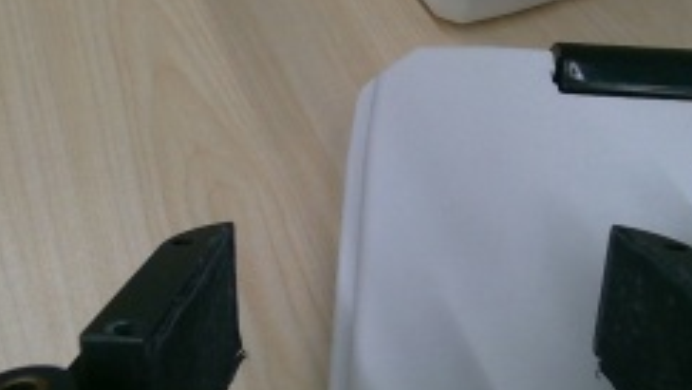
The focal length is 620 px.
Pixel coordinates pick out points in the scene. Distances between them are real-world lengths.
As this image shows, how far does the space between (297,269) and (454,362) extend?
2.26 inches

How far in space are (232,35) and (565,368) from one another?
154 mm

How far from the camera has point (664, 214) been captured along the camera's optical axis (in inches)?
6.02

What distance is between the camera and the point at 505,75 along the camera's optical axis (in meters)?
0.175

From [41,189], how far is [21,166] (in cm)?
1.1

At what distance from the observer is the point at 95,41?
0.711 ft

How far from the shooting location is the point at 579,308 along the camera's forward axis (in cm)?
14.1

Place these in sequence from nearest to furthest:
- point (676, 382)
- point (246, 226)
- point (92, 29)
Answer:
1. point (676, 382)
2. point (246, 226)
3. point (92, 29)

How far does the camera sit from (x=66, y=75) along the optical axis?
0.209 m

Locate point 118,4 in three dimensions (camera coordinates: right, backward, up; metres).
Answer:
(-0.081, -0.225, 0.068)

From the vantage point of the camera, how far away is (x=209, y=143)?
0.196 meters

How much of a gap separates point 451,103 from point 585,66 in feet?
0.130

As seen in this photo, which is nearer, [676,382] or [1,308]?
[676,382]

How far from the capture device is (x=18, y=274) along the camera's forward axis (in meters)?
0.174

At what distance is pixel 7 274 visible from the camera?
17.4cm

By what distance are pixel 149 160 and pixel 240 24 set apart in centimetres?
6.2

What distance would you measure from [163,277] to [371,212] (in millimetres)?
79

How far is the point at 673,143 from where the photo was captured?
0.536 feet

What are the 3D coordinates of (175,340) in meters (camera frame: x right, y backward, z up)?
(-0.020, -0.074, -0.017)

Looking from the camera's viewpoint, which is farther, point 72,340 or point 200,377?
point 72,340

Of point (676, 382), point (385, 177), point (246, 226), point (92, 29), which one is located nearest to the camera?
point (676, 382)

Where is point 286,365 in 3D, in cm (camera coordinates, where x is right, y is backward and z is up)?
(-1.6, -16.2, -4.5)

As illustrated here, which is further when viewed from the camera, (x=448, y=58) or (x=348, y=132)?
(x=348, y=132)
